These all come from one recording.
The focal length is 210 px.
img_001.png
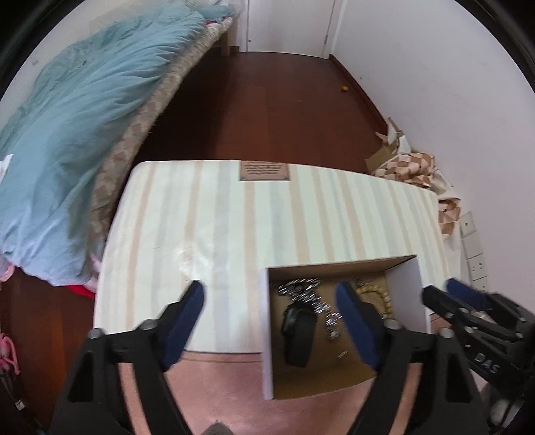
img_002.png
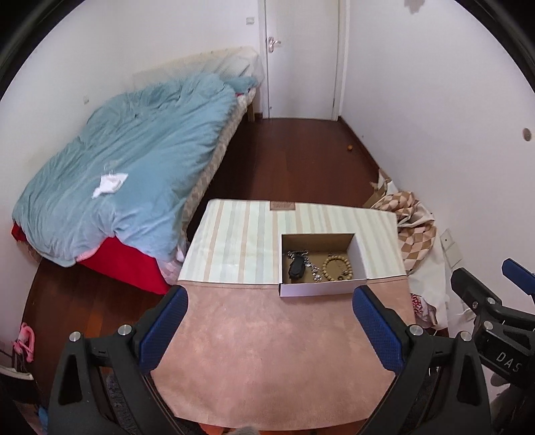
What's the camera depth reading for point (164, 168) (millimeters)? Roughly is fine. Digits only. 520
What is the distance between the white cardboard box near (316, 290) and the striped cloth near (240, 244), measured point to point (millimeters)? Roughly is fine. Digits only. 225
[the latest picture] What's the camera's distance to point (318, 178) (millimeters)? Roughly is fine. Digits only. 1441
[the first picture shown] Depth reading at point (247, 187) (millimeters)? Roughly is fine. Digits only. 289
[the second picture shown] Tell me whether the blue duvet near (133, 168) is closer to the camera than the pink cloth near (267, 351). no
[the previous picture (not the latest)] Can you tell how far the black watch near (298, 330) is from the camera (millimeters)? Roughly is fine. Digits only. 170
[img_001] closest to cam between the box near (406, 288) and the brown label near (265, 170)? box
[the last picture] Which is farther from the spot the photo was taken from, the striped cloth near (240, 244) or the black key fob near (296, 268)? striped cloth
